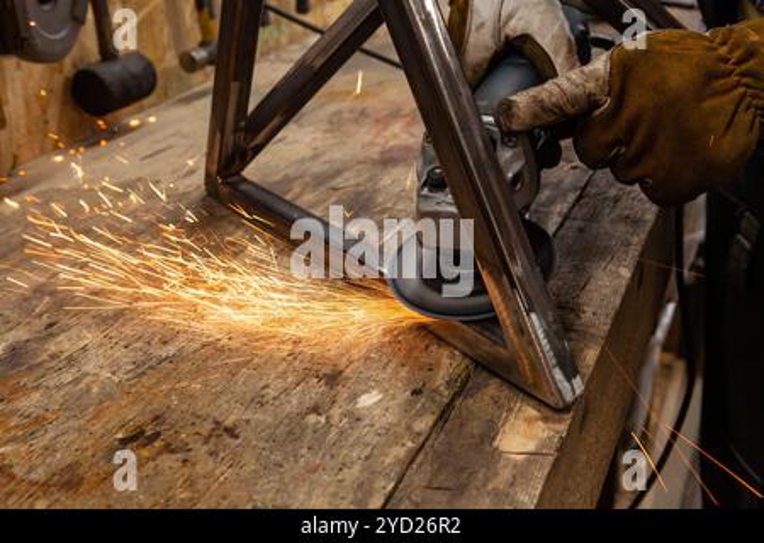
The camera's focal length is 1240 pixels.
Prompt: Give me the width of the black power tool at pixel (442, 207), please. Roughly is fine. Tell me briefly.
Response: The black power tool at pixel (442, 207) measures 0.11m across.

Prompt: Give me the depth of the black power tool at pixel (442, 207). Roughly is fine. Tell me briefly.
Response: The estimated depth of the black power tool at pixel (442, 207) from the camera is 0.91m.

